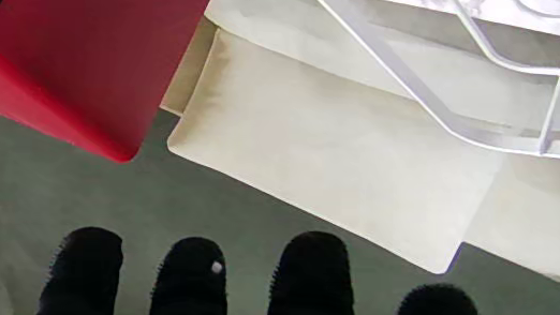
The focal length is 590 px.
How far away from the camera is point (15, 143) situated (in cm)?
66.4

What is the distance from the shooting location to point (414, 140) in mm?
606

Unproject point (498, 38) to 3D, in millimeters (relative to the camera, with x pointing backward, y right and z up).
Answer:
(-530, 168, 95)

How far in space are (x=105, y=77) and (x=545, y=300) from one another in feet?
1.432

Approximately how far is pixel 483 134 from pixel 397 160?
217 mm

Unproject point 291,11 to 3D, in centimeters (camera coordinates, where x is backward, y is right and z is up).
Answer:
(-63.3, 0.7, 15.0)

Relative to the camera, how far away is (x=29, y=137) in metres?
0.665

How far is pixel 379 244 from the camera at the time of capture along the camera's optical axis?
592mm

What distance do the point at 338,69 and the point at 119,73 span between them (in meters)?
0.343

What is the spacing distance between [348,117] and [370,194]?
8.1cm

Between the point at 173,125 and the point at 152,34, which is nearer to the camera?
the point at 152,34

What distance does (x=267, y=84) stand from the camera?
646 mm

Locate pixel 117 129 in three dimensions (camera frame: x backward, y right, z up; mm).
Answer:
(-346, -98, 17)

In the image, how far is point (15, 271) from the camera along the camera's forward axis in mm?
627

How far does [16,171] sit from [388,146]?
417 millimetres

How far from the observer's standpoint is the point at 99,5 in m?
0.290

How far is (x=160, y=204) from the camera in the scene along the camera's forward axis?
0.638 meters

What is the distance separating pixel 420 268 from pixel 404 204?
0.201ft

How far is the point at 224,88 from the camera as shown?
0.652m
